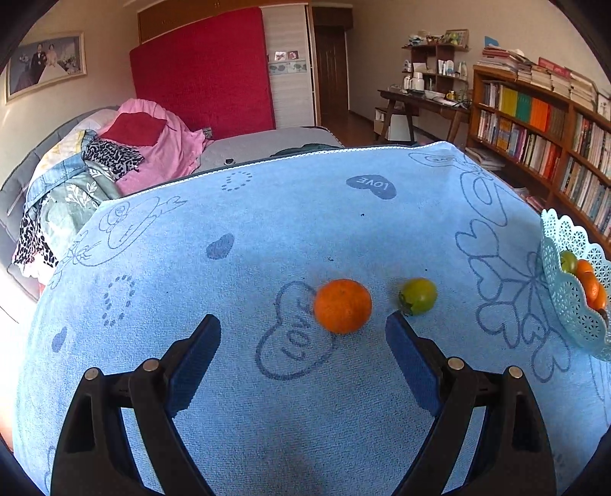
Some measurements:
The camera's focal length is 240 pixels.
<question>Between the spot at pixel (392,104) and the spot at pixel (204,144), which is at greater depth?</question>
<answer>The spot at pixel (392,104).</answer>
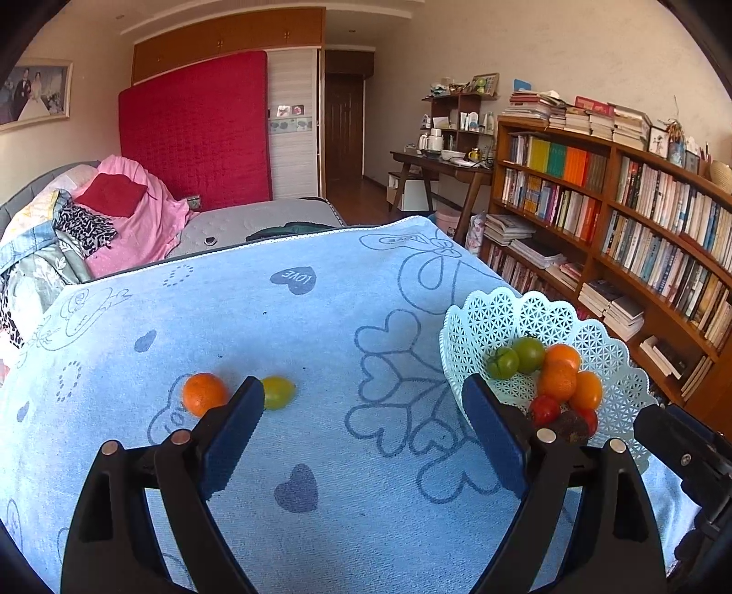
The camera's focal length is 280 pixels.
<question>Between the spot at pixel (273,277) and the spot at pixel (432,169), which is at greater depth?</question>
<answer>The spot at pixel (432,169).</answer>
